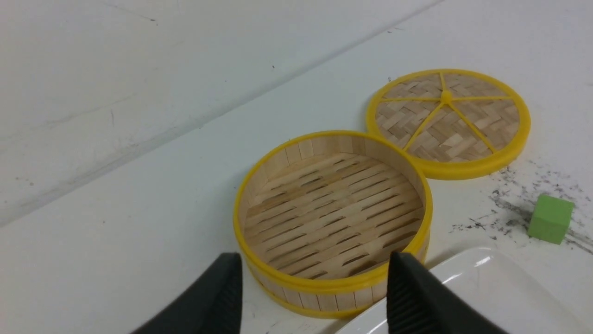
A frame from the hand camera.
check: width of the lid at pixel [450, 114] < 50 centimetres?
Yes.
which one closer to camera, the lid at pixel [450, 114] or the plate at pixel [480, 274]?
plate
depth of the basket at pixel [334, 201]
In cm, please. Leave out the unit.
52
